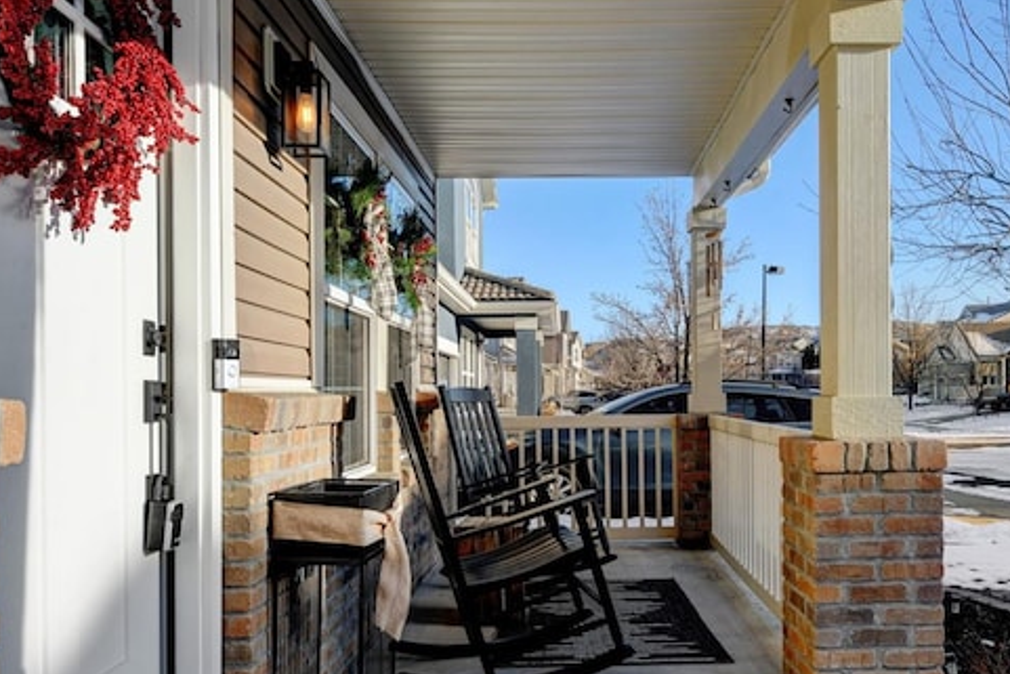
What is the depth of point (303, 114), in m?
2.668
